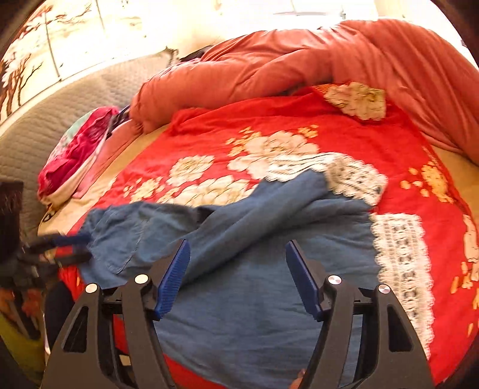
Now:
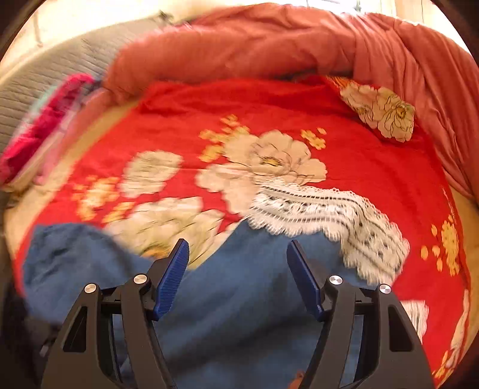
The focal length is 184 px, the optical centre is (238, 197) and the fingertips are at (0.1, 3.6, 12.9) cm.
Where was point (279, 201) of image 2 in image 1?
[285, 166]
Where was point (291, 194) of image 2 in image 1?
[293, 161]
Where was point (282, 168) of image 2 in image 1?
[286, 151]
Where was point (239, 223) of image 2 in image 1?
[260, 181]
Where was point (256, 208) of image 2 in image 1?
[269, 171]
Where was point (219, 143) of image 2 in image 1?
[240, 144]
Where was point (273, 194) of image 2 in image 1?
[281, 163]
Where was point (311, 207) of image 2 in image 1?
[306, 164]
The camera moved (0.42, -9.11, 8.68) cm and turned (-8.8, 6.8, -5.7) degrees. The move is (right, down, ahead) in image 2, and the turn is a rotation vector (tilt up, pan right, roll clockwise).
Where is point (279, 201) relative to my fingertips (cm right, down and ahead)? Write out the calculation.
Match in image 1: (285, 166)
Lens distortion: small
Corrected for the turn = (285, 166) rotated by (8.8, -6.8, 5.7) degrees = (268, 141)
Disparity in y = 141 - 201 = -60 px
Pixels from centre = 141 - 197 = -56 px
Depth = (focal length · move down - pixels from centre · move ahead) / disparity = (184 · (-9.11) - (-56) · 8.68) / (-60) = (-1676.24 - (-486.08)) / (-60) = -1190.16 / (-60) = 19.8 cm
Right of the camera ≈ 4.6 cm
Down from the camera ≈ 0.5 cm
From the fingertips = (right, down, depth) - fingertips = (4.6, 0.5, 19.8) - (0.1, 3.6, 12.9) = (4.5, -3.1, 6.9) cm
Is that point where the fingertips would close? no
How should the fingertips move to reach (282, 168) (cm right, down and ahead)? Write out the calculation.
Match in image 1: (286, 151)
Lens distortion: small
Corrected for the turn = (286, 151) rotated by (8.8, -6.8, 5.7) degrees = (271, 125)
Disparity in y = 125 - 168 = -43 px
Pixels from centre = 125 - 197 = -72 px
Depth = (focal length · move down - pixels from centre · move ahead) / disparity = (184 · (-9.11) - (-72) · 8.68) / (-43) = (-1676.24 - (-624.96)) / (-43) = -1051.28 / (-43) = 24.4 cm
Right of the camera ≈ 6.0 cm
Down from the camera ≈ -3.9 cm
From the fingertips = (right, down, depth) - fingertips = (6.0, -3.9, 24.4) - (0.1, 3.6, 12.9) = (5.9, -7.5, 11.5) cm
Is that point where the fingertips would close? no
